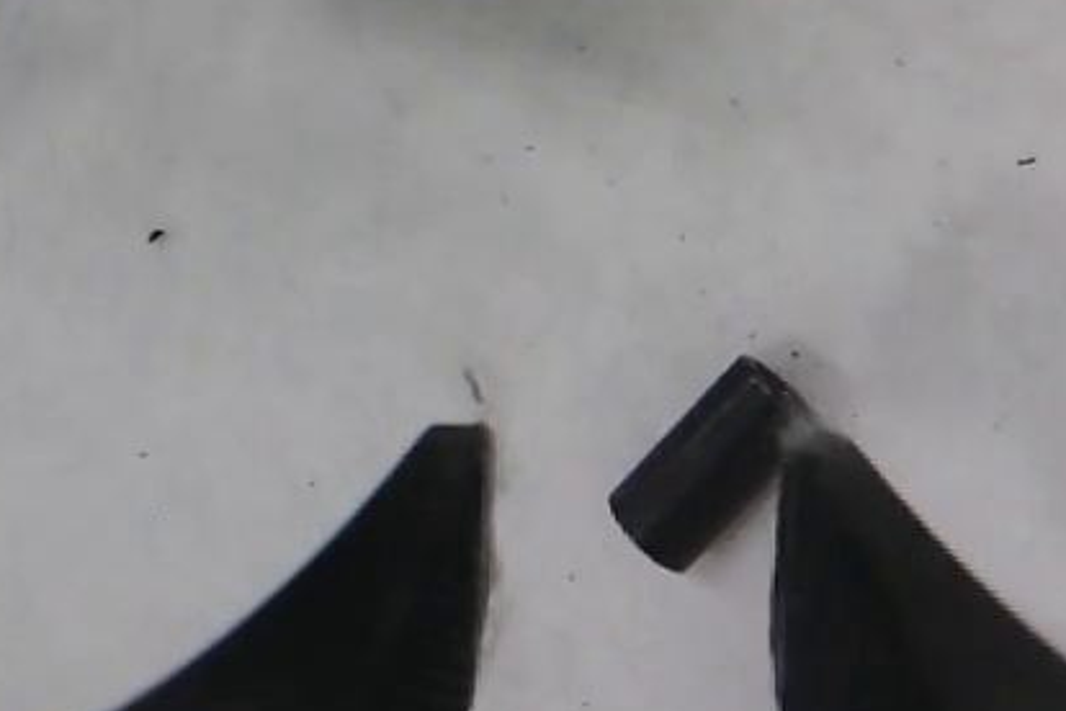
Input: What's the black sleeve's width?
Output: My estimate is 0.017 m.
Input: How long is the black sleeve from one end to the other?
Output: 0.036 m or so.
